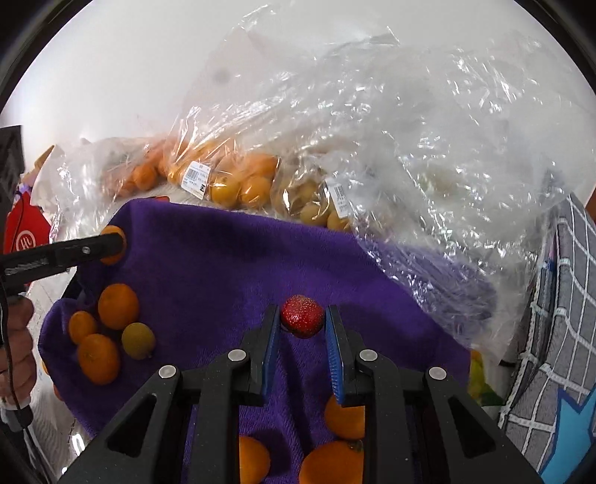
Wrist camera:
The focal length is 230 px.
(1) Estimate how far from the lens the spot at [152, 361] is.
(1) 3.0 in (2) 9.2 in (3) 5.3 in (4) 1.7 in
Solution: 3
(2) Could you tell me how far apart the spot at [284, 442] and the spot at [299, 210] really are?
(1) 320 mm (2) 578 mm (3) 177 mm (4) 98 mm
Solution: 3
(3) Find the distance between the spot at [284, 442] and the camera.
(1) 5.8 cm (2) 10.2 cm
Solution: 2
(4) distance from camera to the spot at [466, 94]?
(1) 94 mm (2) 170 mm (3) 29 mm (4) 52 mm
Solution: 1
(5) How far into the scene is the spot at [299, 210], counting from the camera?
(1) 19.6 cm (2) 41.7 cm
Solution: 1
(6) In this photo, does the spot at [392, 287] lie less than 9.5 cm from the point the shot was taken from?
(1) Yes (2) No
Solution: 2
